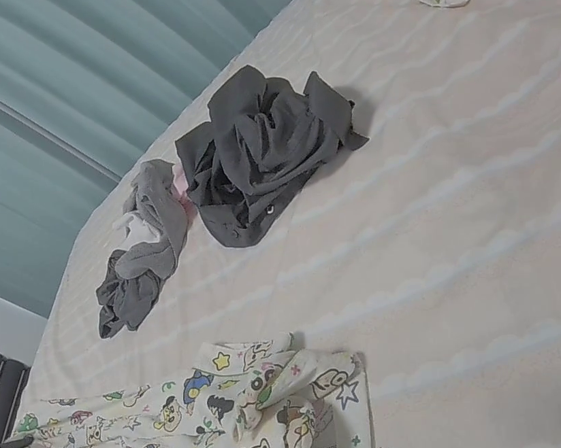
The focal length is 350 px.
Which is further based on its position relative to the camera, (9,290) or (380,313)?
(9,290)

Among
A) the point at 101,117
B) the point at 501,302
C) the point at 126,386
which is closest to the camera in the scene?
the point at 501,302

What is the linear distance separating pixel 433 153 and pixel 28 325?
3.07 metres

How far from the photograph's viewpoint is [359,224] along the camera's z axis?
1.276ft

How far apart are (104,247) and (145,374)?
722mm

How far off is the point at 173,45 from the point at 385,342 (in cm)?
148.2

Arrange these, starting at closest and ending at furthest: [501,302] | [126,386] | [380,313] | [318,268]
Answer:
[501,302] < [380,313] < [318,268] < [126,386]

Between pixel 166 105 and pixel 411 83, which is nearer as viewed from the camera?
pixel 411 83

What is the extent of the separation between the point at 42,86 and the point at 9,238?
1.10 meters

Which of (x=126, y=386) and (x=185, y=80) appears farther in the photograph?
(x=185, y=80)

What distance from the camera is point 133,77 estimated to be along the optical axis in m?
1.43

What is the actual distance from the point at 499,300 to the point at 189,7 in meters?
1.49

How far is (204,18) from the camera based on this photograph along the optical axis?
4.395ft

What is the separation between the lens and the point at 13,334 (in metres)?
2.19

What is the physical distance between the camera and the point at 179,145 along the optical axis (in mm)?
679

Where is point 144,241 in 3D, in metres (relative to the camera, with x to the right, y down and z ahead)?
(-0.272, 0.031, 0.676)

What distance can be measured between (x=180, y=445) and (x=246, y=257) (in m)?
0.27

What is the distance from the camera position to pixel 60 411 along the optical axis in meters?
0.44

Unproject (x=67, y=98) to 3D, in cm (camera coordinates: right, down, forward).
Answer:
(-94.7, -62.4, 142.7)

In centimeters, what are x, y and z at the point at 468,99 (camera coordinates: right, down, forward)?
(21.0, -14.1, 37.9)

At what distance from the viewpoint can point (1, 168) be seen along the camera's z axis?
1.55 meters

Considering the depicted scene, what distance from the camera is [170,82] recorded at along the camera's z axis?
1.48m

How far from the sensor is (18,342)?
219.8 cm
